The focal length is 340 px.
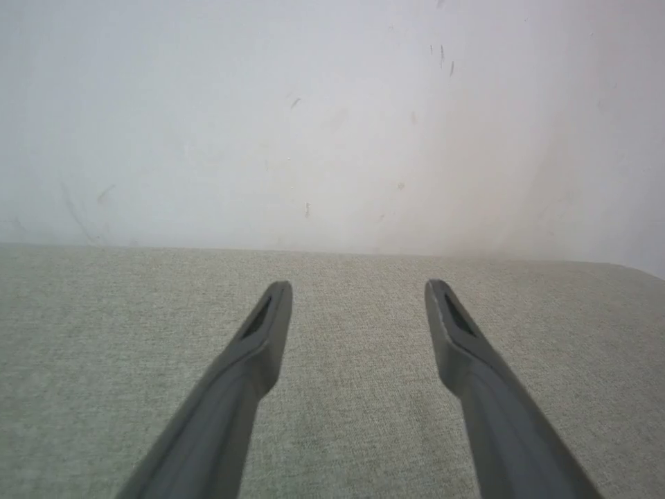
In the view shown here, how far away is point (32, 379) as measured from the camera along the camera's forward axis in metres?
0.164

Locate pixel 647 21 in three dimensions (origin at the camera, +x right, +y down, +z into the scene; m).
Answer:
(0.420, -0.310, 0.400)

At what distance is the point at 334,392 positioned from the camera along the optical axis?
0.175m

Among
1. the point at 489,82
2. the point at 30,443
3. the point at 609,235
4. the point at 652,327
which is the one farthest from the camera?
the point at 609,235

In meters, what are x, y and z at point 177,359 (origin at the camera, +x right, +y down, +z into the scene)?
(-0.080, 0.057, 0.184)

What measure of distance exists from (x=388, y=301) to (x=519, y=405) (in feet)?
0.651

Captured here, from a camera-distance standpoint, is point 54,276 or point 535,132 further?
point 535,132

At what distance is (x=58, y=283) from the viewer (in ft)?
0.757

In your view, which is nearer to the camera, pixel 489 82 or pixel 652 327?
pixel 652 327

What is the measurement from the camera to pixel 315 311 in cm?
23.6

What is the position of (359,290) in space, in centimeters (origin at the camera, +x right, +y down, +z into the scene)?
(2.2, 3.3, 26.7)

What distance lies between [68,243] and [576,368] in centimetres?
54.3

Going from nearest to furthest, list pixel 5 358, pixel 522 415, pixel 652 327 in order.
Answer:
pixel 522 415 < pixel 5 358 < pixel 652 327

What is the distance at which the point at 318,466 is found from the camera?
0.140 meters

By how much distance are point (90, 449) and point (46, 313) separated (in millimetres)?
103

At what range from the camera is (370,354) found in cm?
20.3

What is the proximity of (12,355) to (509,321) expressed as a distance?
1.017 ft

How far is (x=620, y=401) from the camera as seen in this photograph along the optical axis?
19.3cm

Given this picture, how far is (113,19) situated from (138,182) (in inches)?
6.25

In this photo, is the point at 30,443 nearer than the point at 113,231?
Yes

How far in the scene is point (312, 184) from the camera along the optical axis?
44.6cm

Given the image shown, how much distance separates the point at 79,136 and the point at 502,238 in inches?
22.65

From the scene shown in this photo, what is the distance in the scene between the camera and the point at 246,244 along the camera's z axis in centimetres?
47.0
